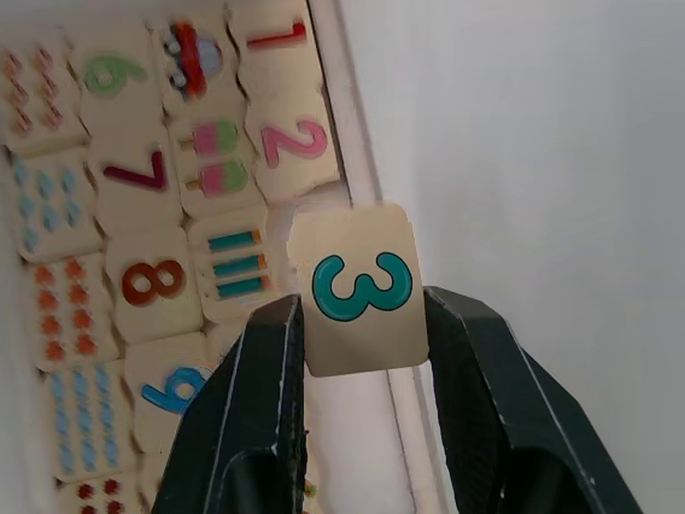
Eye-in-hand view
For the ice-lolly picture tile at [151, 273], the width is 1.0 inches.
